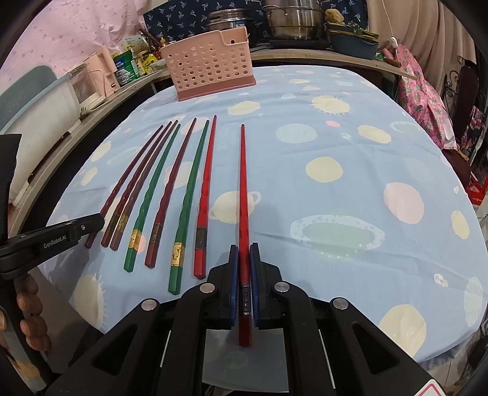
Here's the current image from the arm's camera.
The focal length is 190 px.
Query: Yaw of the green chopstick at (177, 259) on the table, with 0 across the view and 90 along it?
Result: 86°
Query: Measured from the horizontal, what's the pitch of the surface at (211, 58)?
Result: 89°
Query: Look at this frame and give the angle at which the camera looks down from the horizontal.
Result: 49°
